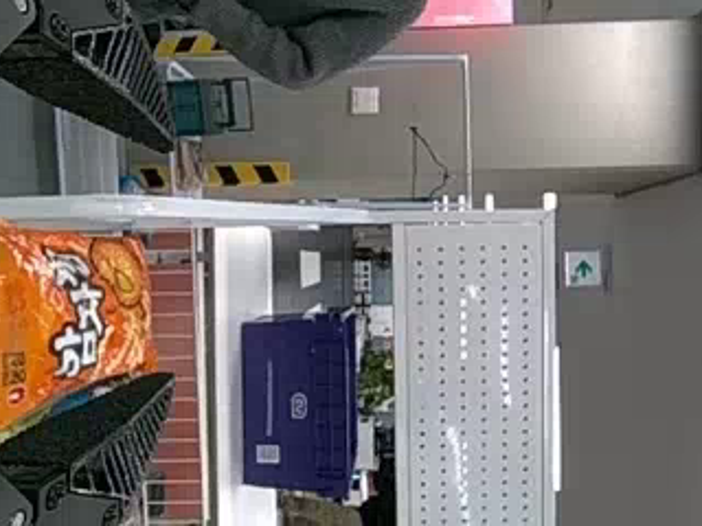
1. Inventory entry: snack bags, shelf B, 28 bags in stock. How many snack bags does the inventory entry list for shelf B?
The entry lists 28 bags in stock.
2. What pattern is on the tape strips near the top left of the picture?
The tape has slanted black and yellow stripes.
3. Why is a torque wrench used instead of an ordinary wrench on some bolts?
A torque wrench lets you tighten a bolt to a set torque, so it is neither too loose nor too tight.
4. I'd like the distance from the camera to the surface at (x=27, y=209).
Around 40 centimetres
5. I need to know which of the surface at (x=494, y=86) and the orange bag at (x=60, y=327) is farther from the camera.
The surface at (x=494, y=86)
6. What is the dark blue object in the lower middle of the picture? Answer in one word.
Crate
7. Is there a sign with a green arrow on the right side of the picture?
Yes, there is.
